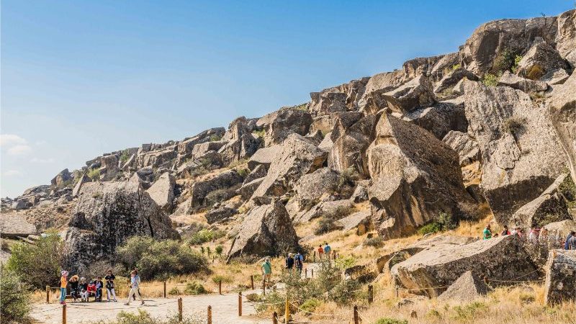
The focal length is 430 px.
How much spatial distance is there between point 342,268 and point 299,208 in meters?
25.3

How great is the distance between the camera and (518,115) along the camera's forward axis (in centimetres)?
2761

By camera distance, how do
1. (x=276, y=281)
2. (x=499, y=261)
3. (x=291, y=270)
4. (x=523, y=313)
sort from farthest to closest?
1. (x=276, y=281)
2. (x=291, y=270)
3. (x=499, y=261)
4. (x=523, y=313)

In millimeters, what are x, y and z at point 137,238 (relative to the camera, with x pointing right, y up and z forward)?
(-9765, -4964, 28094)

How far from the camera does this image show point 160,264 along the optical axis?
27219mm

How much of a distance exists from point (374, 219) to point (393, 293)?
1531 centimetres

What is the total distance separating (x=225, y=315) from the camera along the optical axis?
55.8 ft

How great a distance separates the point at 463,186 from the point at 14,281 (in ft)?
93.1

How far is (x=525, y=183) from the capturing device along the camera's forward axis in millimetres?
24266

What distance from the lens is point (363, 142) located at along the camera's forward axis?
5144cm

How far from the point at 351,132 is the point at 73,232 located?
110 feet

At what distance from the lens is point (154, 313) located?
1722 centimetres

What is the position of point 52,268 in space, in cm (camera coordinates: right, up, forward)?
(-1357, -611, 2497)

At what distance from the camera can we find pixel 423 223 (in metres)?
29.7

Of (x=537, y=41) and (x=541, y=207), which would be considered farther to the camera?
(x=537, y=41)

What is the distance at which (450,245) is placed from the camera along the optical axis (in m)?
18.5

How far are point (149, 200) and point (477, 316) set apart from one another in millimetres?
25972

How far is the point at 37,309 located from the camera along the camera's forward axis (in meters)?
18.7

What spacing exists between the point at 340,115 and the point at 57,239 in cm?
3731

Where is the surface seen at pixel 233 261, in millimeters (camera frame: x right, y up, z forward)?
(-4016, -7368, 32062)

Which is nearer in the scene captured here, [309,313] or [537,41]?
[309,313]

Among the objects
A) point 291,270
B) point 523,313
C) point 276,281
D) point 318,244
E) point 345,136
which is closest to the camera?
point 523,313

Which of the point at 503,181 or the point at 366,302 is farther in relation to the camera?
the point at 503,181
